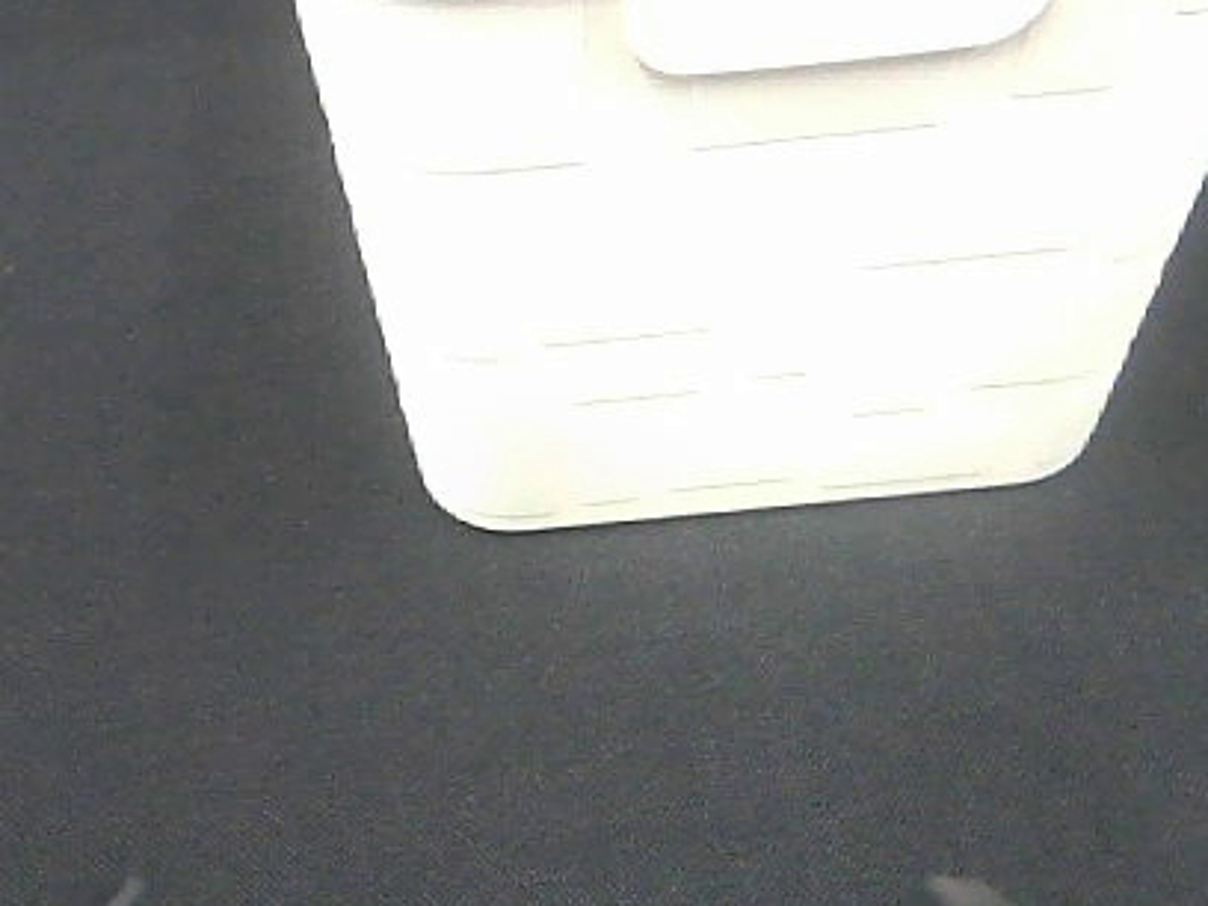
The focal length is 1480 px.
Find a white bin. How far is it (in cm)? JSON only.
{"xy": [759, 226], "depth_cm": 36.5}
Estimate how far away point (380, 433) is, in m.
0.494
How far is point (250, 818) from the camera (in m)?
0.405
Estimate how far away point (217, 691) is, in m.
0.432
